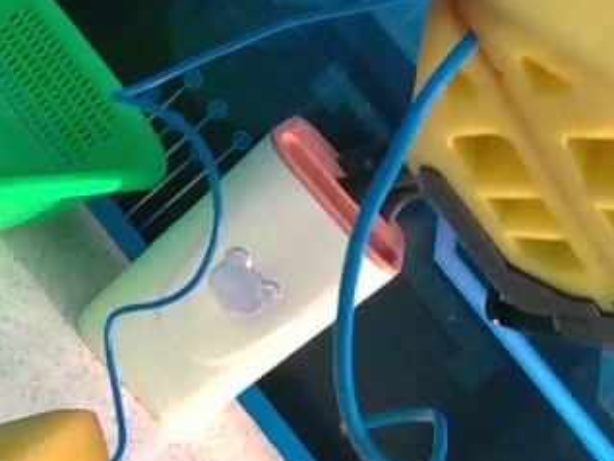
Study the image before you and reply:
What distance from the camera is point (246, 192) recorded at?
19.94 inches

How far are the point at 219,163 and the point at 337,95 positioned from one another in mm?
129

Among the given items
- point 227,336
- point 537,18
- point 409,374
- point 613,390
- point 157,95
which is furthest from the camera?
point 157,95

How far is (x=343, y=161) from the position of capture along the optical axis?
0.588 meters

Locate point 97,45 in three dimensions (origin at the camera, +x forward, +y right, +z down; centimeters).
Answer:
(73.7, -19.8, -17.7)

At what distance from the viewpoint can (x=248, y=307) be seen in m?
0.524

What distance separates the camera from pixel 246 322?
52.7cm

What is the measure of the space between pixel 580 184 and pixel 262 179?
416mm

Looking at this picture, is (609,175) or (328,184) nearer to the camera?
(609,175)

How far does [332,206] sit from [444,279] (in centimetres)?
20.1

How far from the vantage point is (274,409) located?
718 millimetres

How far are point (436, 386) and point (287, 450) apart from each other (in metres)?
0.143

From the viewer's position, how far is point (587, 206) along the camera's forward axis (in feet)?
0.306

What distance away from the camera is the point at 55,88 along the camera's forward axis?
64.2cm

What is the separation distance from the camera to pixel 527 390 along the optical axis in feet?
2.135

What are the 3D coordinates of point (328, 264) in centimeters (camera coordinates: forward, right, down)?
(50.5, 1.5, 2.2)

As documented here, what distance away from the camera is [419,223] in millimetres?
660

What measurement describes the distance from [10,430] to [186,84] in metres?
0.648

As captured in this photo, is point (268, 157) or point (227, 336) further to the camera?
point (227, 336)

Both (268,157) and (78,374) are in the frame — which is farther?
(78,374)

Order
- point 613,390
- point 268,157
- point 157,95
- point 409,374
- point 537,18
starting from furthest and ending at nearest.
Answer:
1. point 157,95
2. point 409,374
3. point 613,390
4. point 268,157
5. point 537,18

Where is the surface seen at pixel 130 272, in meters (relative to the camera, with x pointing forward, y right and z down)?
(0.555, -0.123, 0.029)

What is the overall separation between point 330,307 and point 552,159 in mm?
435
